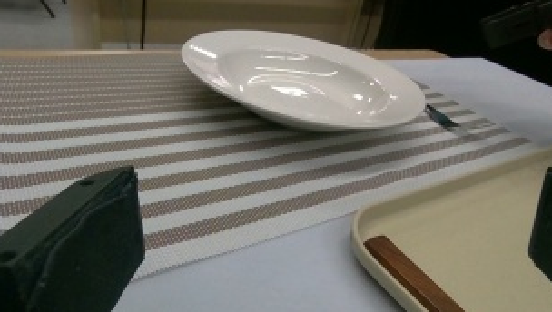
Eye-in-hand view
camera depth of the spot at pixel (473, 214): 0.255 m.
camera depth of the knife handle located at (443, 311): 0.166 m.
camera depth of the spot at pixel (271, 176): 0.258 m.
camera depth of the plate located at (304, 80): 0.403 m.
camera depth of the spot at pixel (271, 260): 0.195 m.
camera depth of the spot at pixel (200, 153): 0.268 m.
